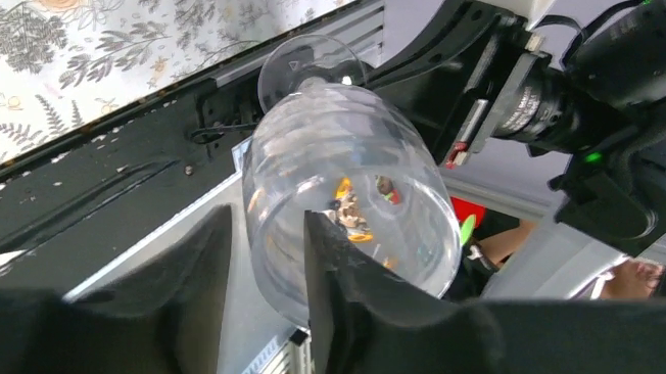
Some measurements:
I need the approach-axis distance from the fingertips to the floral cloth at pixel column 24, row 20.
Approximately 18.6cm.

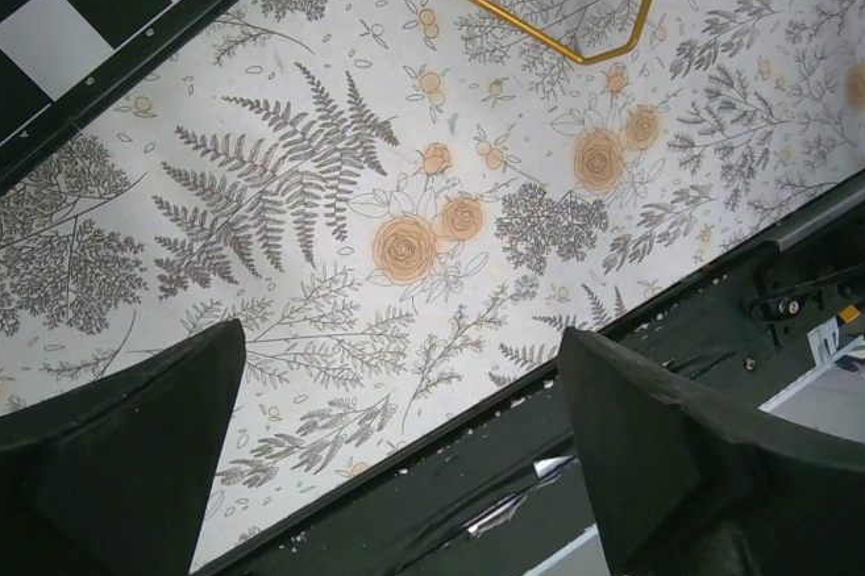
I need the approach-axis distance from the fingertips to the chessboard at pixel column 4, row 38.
Approximately 15.2cm.

